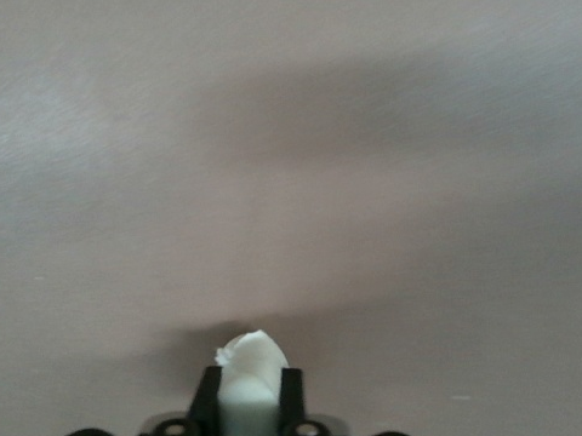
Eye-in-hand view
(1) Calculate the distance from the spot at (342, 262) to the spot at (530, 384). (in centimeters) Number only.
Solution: 9.1
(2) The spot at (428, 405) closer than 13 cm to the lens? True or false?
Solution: False.
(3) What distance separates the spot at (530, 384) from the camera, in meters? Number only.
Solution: 0.182
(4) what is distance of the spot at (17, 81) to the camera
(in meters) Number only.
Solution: 0.151
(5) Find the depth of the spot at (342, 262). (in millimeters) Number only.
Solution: 169
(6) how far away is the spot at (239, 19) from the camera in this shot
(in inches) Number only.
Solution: 6.0
